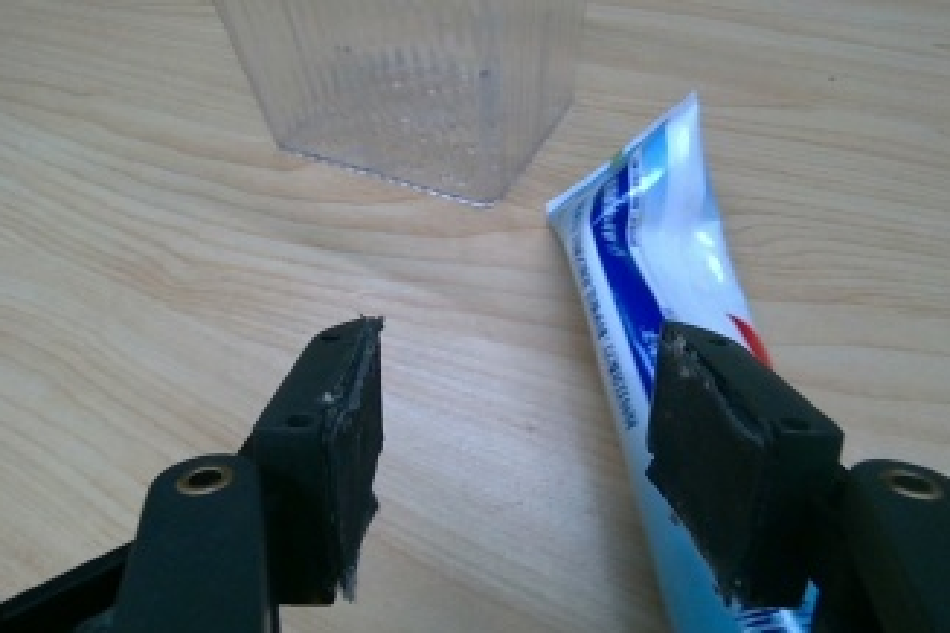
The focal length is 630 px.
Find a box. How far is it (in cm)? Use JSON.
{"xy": [411, 88], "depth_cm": 19.5}
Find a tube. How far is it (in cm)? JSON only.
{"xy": [646, 248], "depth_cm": 16.8}
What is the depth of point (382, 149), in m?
0.224
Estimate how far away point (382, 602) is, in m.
0.146
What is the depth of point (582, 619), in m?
0.141
